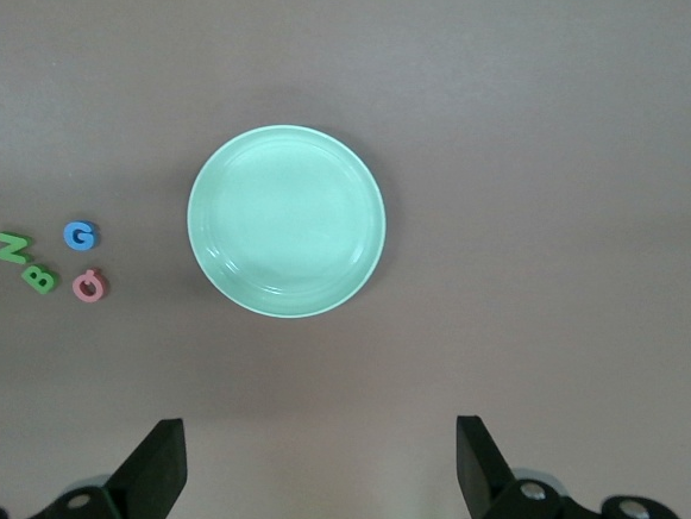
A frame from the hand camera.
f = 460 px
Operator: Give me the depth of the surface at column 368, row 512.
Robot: Looks like 0.602 m.
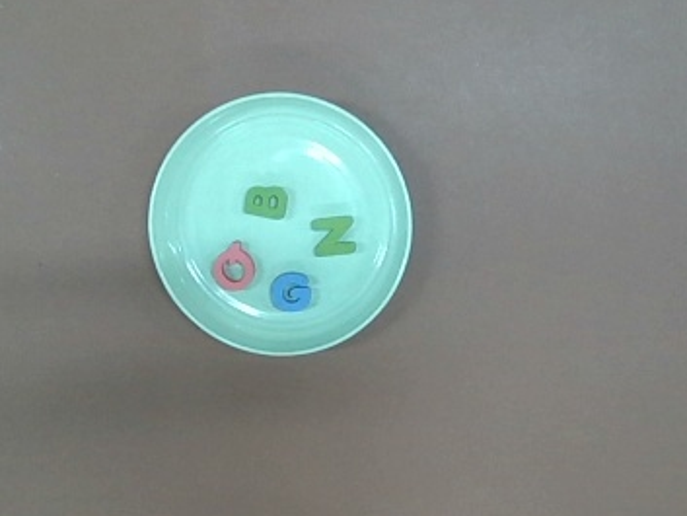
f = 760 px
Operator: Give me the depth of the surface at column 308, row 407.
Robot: Looks like 0.612 m.
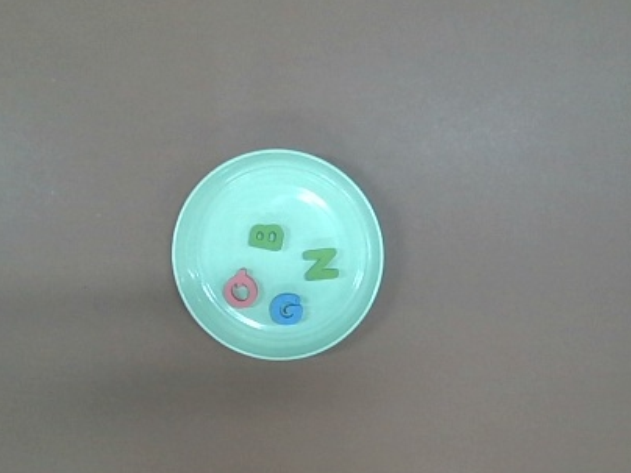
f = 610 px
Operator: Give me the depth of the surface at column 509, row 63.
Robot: Looks like 0.570 m.
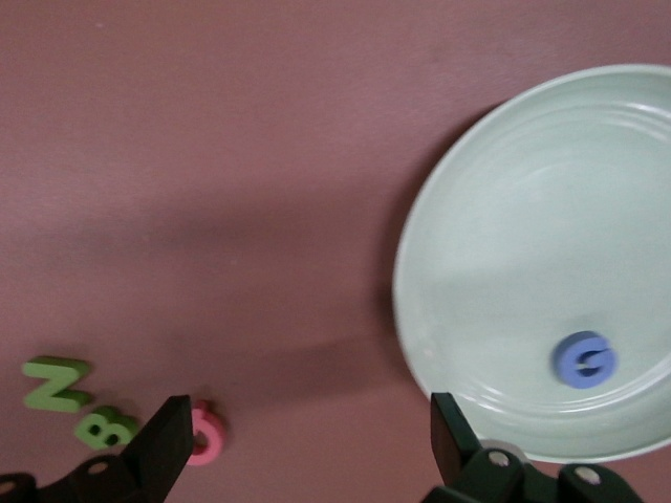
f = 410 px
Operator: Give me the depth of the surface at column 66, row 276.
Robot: Looks like 0.224 m.
